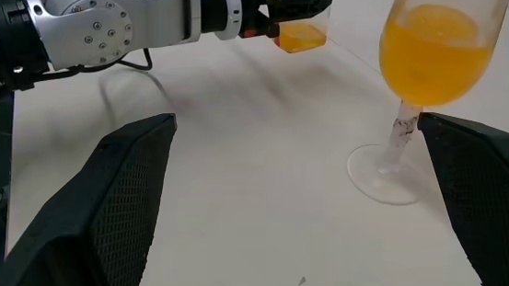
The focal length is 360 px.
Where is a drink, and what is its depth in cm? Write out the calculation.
Position in the image: (434, 58)
Endpoints: (392, 15), (468, 90)
Size in the image = √((468 - 392)² + (90 - 15)²) = 107 px
Real size ≈ 7.2 cm
Distance from the camera = focal length × real size / size in the image = 360 × 7.2 / 107 = 24.2 cm
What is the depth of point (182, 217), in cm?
26.7
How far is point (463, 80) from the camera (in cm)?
23.3
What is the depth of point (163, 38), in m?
0.315
